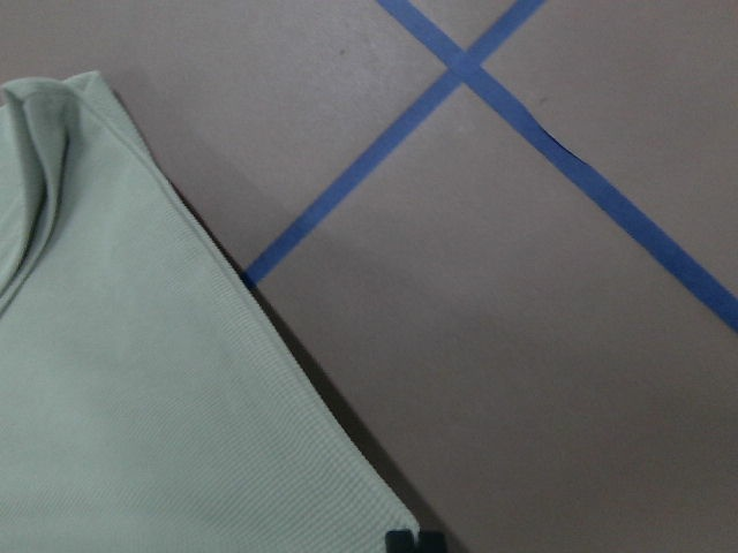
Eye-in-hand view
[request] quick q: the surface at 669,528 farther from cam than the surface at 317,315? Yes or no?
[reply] no
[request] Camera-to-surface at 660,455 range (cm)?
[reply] 20.2 cm
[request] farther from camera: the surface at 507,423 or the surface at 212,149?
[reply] the surface at 212,149
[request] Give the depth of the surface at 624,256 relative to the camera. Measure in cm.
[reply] 21.4 cm
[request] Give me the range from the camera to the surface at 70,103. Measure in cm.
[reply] 30.4 cm
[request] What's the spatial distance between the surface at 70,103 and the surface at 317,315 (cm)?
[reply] 19.5 cm
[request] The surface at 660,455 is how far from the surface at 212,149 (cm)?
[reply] 24.6 cm
